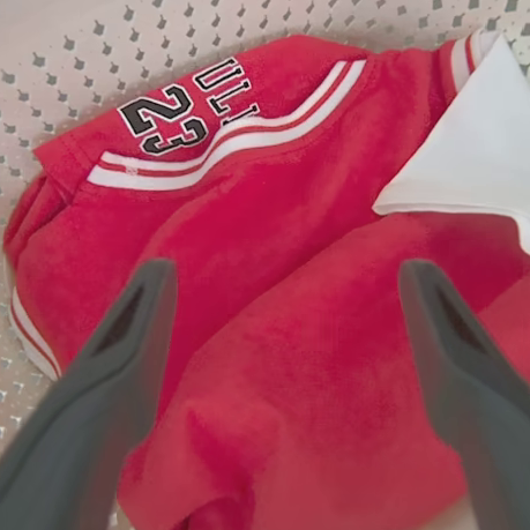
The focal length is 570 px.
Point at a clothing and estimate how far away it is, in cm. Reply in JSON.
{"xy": [226, 176], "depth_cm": 25.7}
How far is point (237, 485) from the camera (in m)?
0.19
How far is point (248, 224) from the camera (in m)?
0.25
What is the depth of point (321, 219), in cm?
25.1
